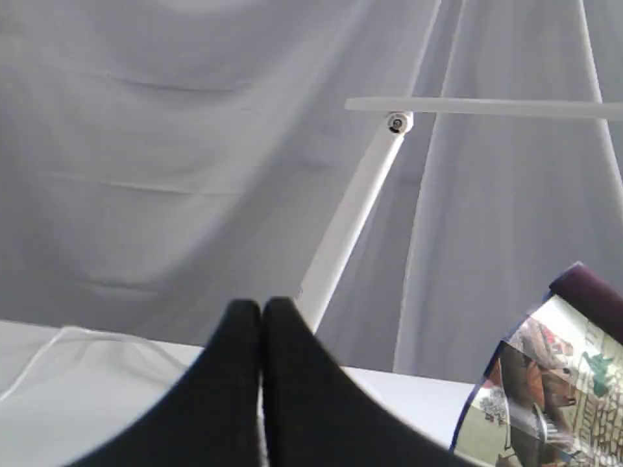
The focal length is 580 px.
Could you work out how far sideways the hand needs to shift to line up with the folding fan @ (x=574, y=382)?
221 mm right
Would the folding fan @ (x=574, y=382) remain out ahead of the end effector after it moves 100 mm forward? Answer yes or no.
yes
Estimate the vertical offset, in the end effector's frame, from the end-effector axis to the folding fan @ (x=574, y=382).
189 mm down
